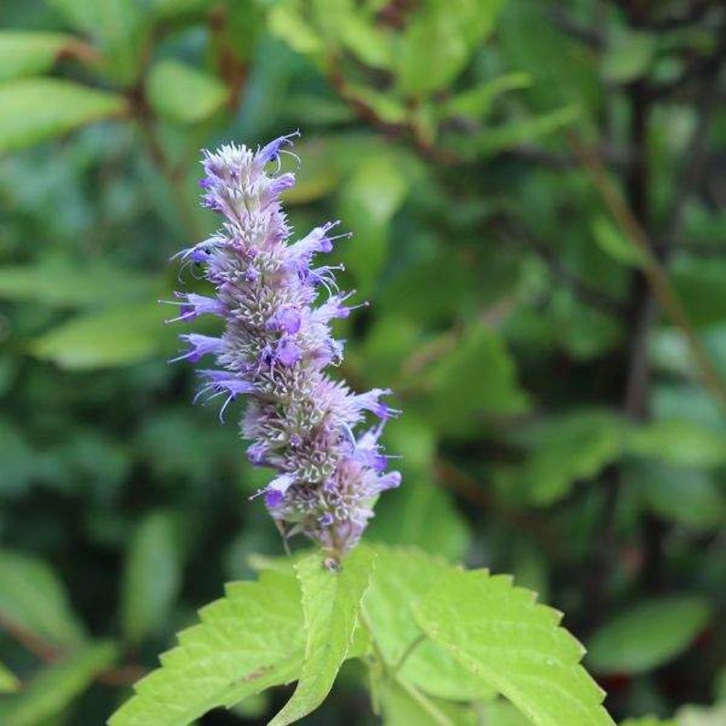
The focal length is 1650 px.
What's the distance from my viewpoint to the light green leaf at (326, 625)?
273 mm.

